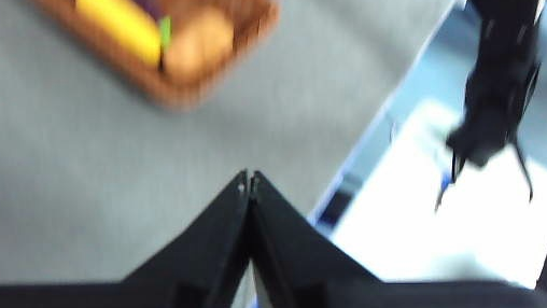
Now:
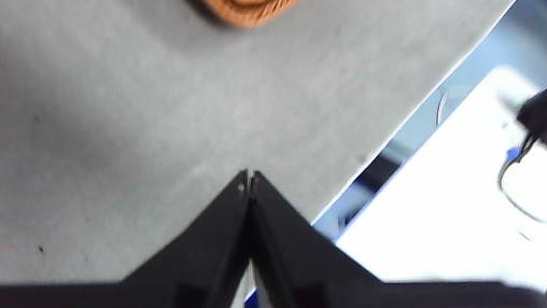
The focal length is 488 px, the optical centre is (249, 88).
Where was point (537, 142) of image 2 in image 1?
[467, 162]
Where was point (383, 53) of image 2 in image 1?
[316, 105]
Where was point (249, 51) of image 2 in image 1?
[192, 122]
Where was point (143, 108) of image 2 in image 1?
[96, 192]
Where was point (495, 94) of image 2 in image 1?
[424, 125]
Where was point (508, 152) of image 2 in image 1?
[442, 179]
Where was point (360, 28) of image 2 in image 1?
[292, 86]
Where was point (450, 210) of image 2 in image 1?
[398, 243]
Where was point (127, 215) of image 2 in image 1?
hidden
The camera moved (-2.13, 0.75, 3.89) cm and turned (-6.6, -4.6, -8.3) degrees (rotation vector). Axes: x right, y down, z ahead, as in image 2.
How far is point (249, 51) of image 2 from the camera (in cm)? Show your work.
Match in image 1: (192, 122)
Lens distortion: small
Corrected for the turn = (192, 122) rotated by (6.6, 4.6, 8.3) degrees = (231, 60)
Parallax in x = 231 − 249 = -18 px
Pixels from centre = 231 − 249 = -18 px
Depth = (focal length × move right − pixels from centre × move ahead) ÷ parallax = (488 × (-2.13) − (-18) × 3.89) ÷ (-18) = (-1039.44 − (-70.02)) ÷ (-18) = -969.42 ÷ (-18) = 53.9 cm
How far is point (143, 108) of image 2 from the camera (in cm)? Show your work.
Match in image 1: (96, 192)
Lens distortion: small
Corrected for the turn = (96, 192) rotated by (6.6, 4.6, 8.3) degrees = (131, 114)
Parallax in x = 131 − 143 = -12 px
Pixels from centre = 131 − 249 = -118 px
Depth = (focal length × move right − pixels from centre × move ahead) ÷ parallax = (488 × (-2.13) − (-118) × 3.89) ÷ (-12) = (-1039.44 − (-459.02)) ÷ (-12) = -580.42 ÷ (-12) = 48.4 cm
